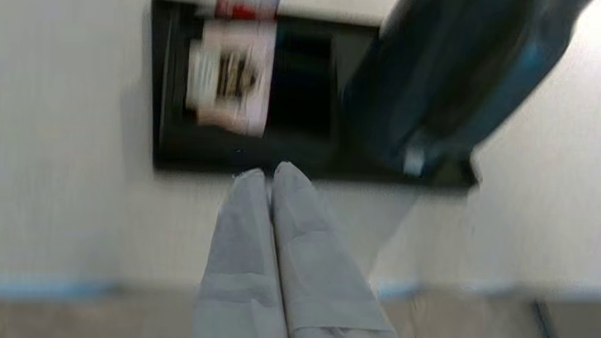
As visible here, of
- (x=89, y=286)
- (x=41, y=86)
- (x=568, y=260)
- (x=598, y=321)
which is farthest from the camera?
(x=598, y=321)

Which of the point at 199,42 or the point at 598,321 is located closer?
the point at 199,42

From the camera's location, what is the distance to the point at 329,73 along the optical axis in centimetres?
54.8

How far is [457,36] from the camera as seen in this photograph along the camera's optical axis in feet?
1.520

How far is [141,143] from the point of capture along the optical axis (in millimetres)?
521

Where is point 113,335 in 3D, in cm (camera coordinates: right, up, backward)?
(-45.5, -40.5, -121.7)

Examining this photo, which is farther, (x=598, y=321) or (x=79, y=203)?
(x=598, y=321)

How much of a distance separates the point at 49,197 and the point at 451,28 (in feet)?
1.222

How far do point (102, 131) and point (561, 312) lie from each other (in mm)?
1415

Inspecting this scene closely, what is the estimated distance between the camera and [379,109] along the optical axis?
0.552 meters

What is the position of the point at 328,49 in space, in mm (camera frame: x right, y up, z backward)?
(24, 120, -561)

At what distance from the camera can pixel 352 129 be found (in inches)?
23.49

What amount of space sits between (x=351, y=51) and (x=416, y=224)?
24.1 centimetres

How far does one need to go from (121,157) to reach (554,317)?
4.653 feet

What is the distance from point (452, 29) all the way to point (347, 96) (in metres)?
0.162

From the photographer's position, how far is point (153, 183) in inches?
19.74

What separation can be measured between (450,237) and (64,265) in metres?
0.394

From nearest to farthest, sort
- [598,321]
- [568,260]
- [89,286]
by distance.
1. [89,286]
2. [568,260]
3. [598,321]

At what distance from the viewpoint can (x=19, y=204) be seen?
0.441m

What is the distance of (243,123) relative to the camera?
49.3cm

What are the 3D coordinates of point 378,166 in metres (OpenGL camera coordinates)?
(0.080, 0.002, -0.596)

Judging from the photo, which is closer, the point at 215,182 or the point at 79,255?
the point at 79,255

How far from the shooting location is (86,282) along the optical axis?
42.7 centimetres
